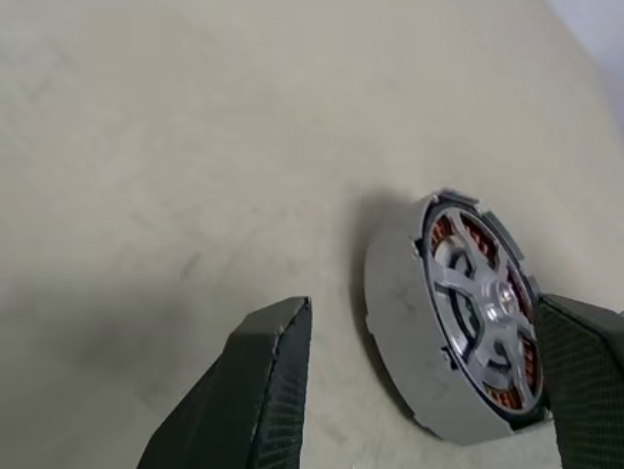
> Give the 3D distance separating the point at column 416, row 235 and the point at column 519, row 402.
Roughly 5.0 centimetres
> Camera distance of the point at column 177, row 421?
Roughly 7.5 centimetres
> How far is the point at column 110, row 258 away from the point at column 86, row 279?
Roughly 0.7 centimetres
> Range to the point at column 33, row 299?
Roughly 9.4 centimetres
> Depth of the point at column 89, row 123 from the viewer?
Roughly 12.0 centimetres
